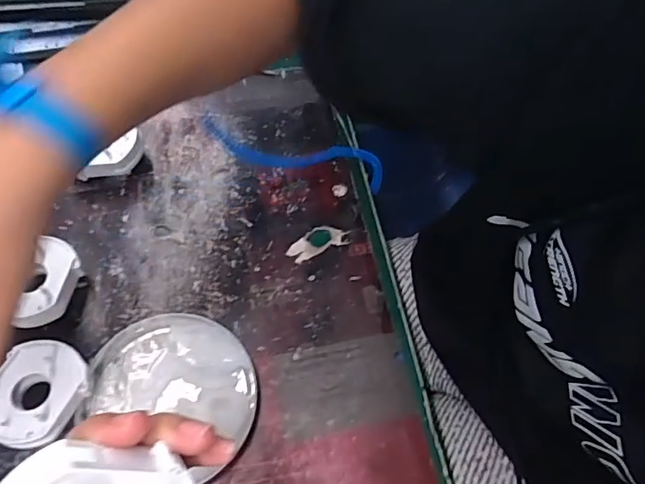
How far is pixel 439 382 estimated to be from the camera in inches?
24.49

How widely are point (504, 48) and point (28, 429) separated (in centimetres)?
38.4

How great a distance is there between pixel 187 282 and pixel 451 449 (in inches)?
13.68

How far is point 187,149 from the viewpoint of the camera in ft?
1.60

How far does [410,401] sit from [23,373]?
29.3 cm

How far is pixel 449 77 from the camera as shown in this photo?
298 millimetres

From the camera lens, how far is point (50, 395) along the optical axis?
346mm

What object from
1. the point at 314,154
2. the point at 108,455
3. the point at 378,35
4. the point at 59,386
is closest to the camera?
the point at 108,455

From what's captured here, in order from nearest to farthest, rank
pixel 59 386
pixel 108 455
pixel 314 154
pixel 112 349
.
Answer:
1. pixel 108 455
2. pixel 59 386
3. pixel 112 349
4. pixel 314 154

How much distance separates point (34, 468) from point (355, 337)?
281 millimetres

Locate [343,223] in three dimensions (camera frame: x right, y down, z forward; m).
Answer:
(0.019, -0.018, 0.465)

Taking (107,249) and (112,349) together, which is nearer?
(112,349)

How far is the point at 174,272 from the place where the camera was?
43.0 cm

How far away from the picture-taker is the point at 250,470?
0.36 meters

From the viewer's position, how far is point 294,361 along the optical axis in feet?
1.33

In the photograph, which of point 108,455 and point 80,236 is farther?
point 80,236

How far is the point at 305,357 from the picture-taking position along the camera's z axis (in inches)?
16.02

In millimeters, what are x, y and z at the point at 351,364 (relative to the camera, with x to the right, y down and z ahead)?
(24, 101, 408)

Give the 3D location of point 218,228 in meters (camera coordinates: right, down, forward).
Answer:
(-0.095, -0.012, 0.451)

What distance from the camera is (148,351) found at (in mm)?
397

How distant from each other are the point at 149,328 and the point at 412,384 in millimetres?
220

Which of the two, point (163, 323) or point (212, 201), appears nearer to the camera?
point (163, 323)

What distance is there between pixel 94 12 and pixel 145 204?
237mm
